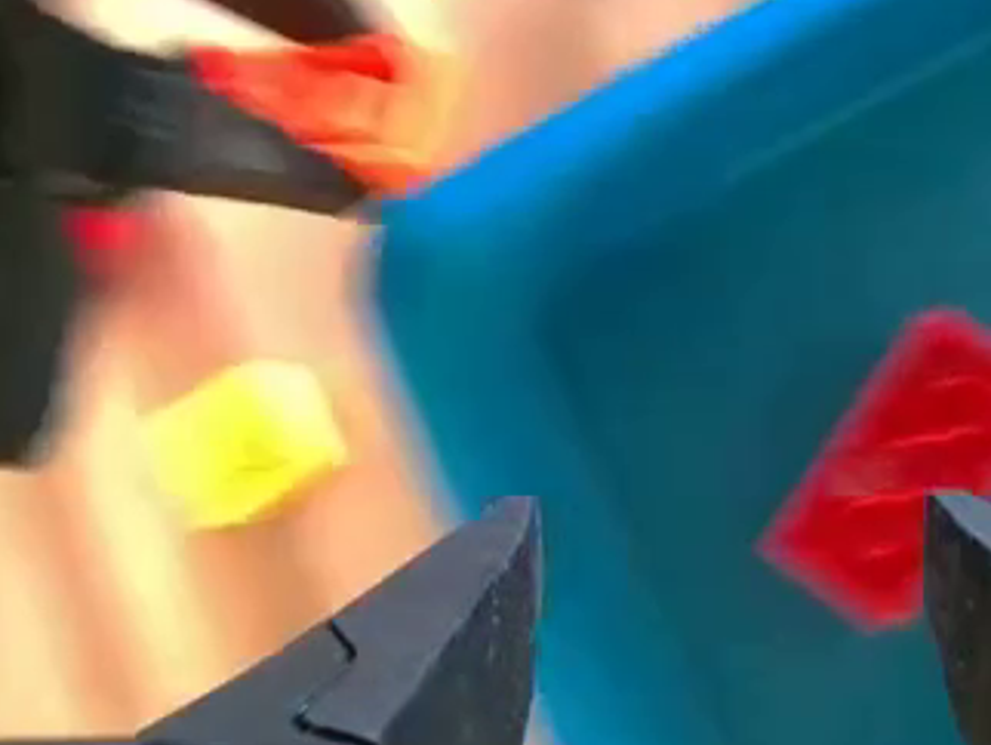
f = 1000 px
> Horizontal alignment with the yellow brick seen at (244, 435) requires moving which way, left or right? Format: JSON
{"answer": "left"}
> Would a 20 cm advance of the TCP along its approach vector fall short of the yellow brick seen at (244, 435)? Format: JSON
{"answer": false}
